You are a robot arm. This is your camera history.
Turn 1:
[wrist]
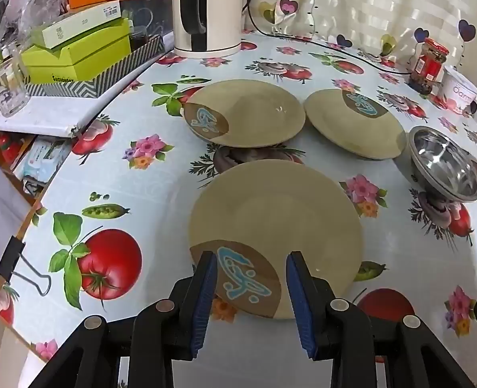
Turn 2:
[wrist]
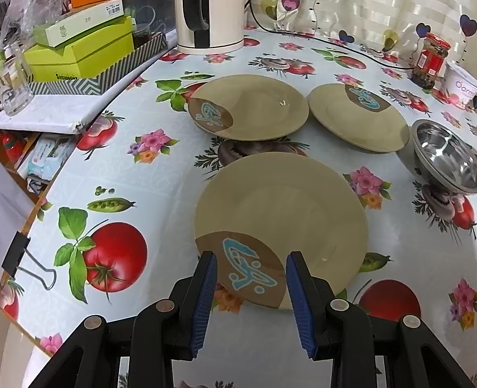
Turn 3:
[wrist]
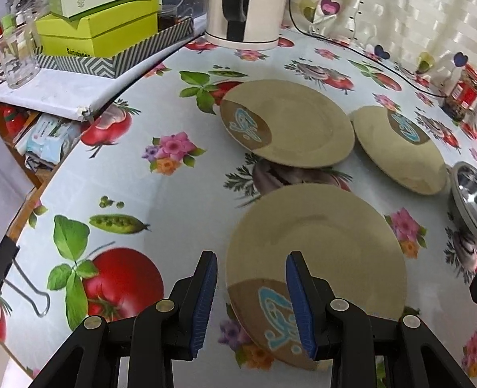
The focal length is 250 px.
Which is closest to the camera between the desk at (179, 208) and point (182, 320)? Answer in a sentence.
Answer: Point (182, 320) sits closer.
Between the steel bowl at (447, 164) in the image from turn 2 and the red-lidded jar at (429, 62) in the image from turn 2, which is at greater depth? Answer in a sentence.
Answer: The red-lidded jar is further.
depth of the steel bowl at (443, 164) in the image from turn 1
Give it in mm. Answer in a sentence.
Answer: Its depth is about 258 mm.
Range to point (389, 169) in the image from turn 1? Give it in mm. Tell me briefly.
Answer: Approximately 262 mm.
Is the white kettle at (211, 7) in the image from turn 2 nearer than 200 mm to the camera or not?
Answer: No
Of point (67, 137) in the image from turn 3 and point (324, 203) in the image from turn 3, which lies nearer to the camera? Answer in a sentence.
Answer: It's point (324, 203) in the image from turn 3.
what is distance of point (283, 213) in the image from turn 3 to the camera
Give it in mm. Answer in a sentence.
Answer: Point (283, 213) in the image from turn 3 sits about 193 mm away.
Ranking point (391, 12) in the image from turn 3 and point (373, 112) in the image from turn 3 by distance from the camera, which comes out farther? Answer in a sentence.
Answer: Point (391, 12) in the image from turn 3 is farther.
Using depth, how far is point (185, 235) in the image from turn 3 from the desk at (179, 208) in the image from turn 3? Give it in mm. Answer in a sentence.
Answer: I get 25 mm.
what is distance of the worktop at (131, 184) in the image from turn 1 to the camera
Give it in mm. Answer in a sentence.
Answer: Its depth is about 239 mm.
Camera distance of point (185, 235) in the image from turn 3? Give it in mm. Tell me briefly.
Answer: Roughly 185 mm.
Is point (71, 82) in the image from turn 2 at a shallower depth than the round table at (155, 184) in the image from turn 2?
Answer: No
